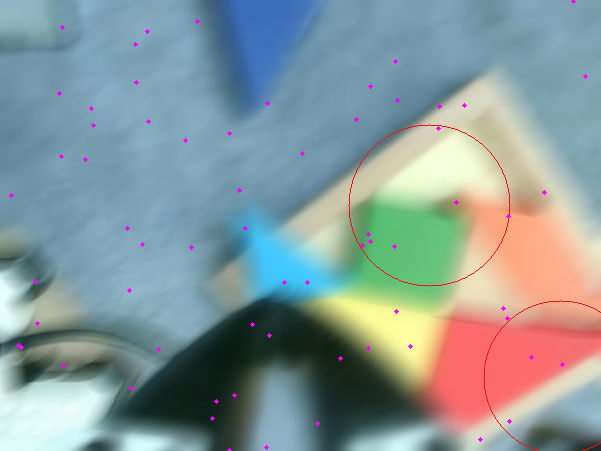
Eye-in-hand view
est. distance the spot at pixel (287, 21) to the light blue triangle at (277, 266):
8 centimeters
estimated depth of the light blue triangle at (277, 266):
15 centimeters
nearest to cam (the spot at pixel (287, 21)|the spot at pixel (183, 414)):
the spot at pixel (183, 414)
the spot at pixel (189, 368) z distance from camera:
9 centimeters
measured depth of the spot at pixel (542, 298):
15 centimeters
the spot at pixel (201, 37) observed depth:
14 centimeters
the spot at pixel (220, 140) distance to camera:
15 centimeters
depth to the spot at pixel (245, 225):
14 centimeters
